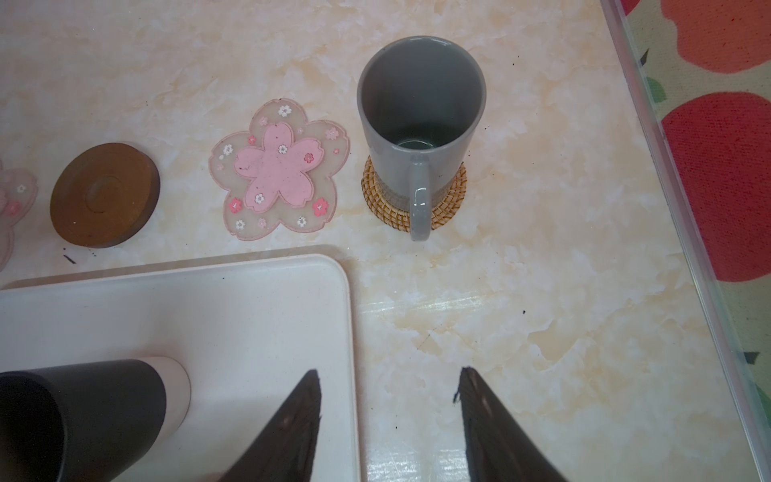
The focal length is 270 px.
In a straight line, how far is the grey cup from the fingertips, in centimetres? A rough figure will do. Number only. 20
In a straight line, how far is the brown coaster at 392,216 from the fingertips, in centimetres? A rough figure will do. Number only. 19
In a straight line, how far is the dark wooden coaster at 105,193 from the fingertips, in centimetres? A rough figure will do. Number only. 37
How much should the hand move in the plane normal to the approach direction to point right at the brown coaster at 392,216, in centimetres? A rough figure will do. 1 to the right / 2 down
